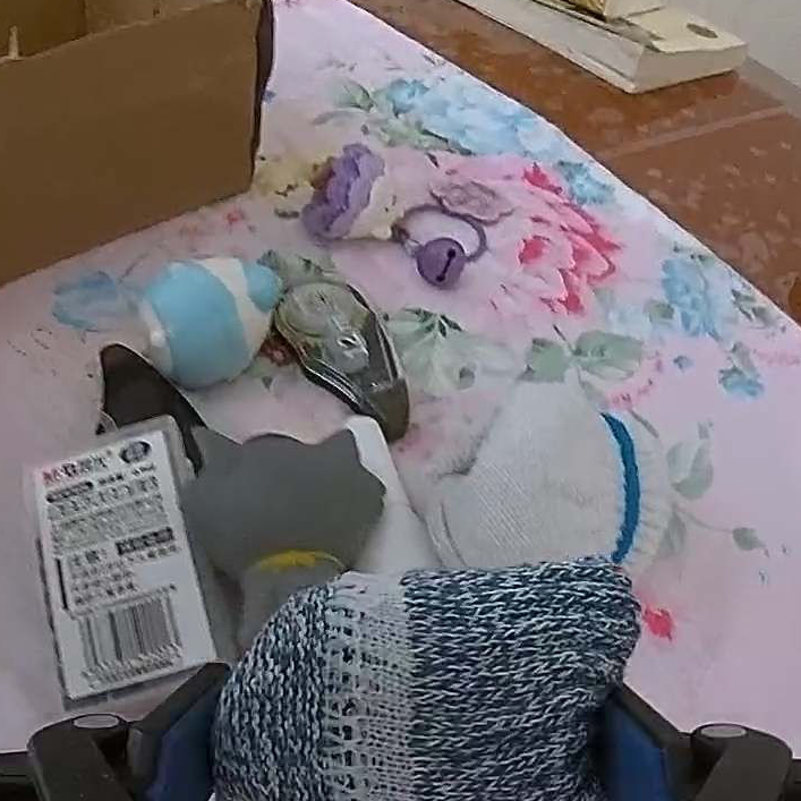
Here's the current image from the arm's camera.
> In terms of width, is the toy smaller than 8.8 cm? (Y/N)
Y.
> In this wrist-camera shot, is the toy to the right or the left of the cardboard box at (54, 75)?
Right.
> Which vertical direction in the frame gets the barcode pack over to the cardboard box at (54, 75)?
Up.
